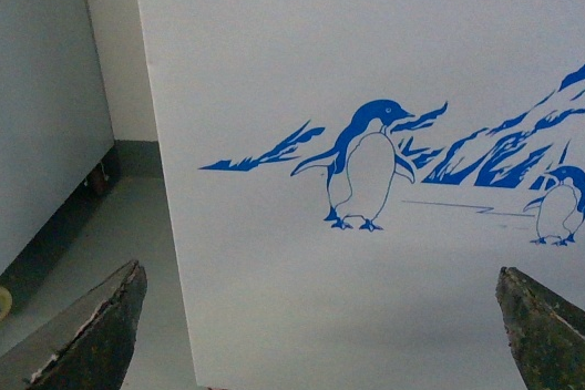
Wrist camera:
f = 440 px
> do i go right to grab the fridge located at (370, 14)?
yes
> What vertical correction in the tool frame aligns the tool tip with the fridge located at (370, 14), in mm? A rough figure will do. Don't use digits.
up by nineteen millimetres
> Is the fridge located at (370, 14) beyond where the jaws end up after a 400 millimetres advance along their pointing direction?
no
